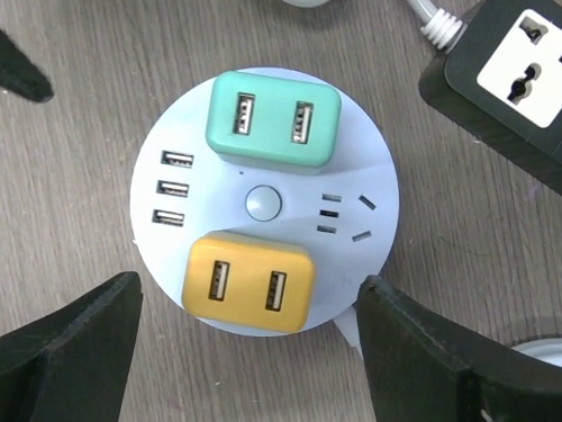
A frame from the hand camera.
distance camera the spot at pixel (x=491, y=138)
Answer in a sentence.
The range from the camera to the spot at pixel (x=491, y=138) is 21.4 centimeters.
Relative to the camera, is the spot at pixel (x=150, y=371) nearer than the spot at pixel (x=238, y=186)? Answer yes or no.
No
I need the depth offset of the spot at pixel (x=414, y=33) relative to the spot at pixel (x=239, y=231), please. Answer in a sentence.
The spot at pixel (x=414, y=33) is farther from the camera than the spot at pixel (x=239, y=231) by 3.0 centimeters.
